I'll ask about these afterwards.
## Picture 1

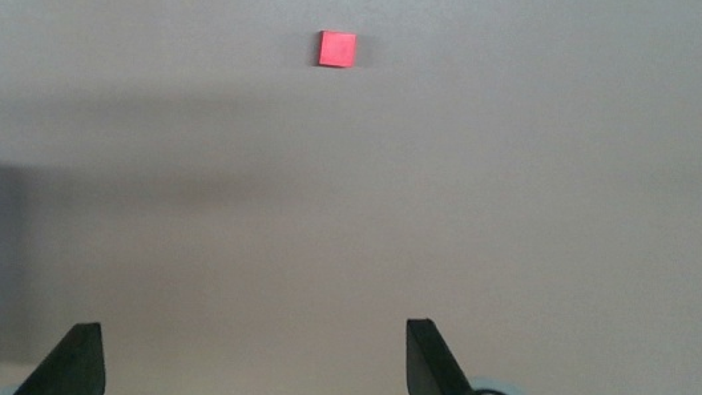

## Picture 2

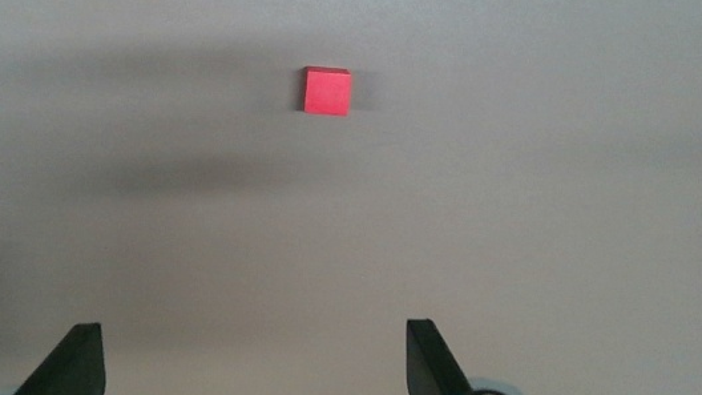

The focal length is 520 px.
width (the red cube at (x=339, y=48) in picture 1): 0.040 meters
